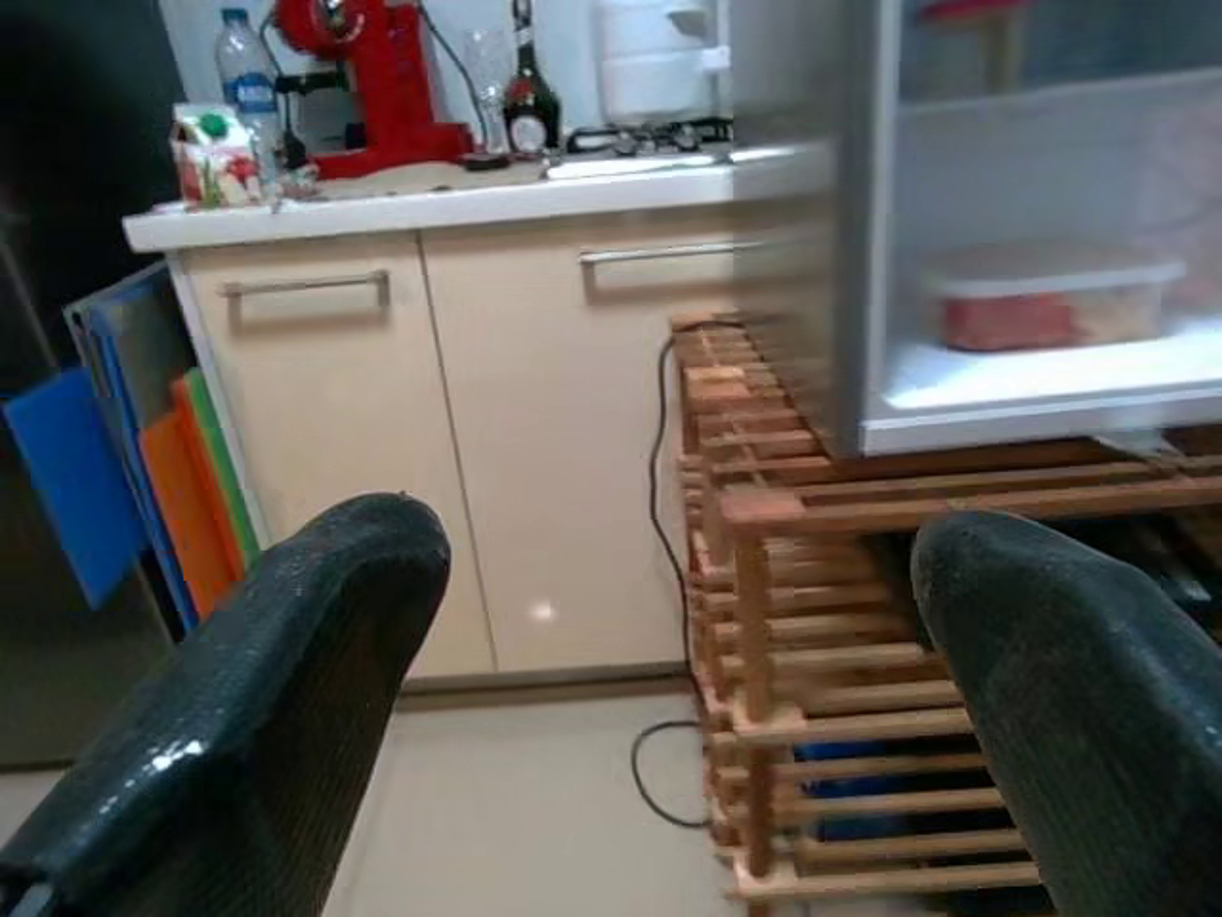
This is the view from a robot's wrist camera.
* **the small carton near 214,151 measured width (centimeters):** 8.6
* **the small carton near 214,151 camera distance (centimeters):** 88.2
